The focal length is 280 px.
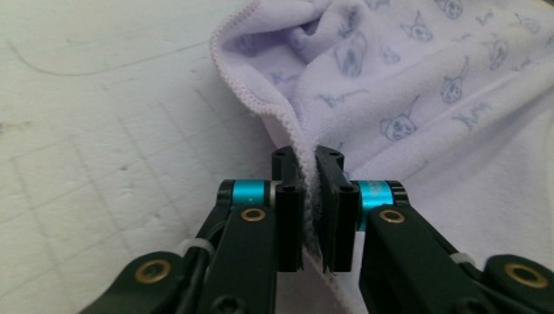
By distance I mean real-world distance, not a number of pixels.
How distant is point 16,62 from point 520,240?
241mm

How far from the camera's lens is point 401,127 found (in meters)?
0.140

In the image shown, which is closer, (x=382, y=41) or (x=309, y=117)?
(x=309, y=117)

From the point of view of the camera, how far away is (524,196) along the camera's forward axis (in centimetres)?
14.3

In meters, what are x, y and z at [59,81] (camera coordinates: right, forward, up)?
(-0.102, 0.131, 0.035)

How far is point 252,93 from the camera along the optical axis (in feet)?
0.365

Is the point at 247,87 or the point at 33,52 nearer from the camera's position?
the point at 247,87

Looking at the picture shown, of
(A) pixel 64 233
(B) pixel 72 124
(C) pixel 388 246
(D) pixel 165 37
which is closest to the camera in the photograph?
(C) pixel 388 246

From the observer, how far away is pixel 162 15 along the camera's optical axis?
17.4 cm

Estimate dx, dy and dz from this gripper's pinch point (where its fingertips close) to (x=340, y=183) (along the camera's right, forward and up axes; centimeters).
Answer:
(0.8, -3.5, 0.0)

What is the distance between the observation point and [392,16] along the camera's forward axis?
18.4 centimetres

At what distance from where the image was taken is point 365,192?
0.263ft

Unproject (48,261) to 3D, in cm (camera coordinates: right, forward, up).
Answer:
(-7.4, 9.1, -3.4)

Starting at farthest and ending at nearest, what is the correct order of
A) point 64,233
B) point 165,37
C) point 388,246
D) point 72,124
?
point 165,37, point 72,124, point 64,233, point 388,246

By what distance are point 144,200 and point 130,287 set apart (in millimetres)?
63

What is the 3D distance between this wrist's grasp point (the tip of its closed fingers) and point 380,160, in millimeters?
39

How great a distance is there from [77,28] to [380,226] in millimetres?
180

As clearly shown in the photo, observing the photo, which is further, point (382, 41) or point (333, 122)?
point (382, 41)

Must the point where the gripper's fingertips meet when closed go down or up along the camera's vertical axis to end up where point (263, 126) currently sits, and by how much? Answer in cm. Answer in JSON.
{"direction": "up", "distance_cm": 2.3}

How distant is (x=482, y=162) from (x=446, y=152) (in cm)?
3.4

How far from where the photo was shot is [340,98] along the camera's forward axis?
0.129 m

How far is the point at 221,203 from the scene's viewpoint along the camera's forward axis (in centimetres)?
8.1

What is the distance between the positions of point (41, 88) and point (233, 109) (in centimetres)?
8.6

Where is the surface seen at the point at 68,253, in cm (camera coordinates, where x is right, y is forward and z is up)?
(-7.0, 9.4, -3.2)

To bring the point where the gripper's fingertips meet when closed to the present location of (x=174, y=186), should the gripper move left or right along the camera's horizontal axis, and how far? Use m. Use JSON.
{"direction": "left", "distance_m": 0.051}

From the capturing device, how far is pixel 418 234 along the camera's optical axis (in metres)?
0.063

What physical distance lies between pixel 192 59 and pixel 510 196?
0.593 feet
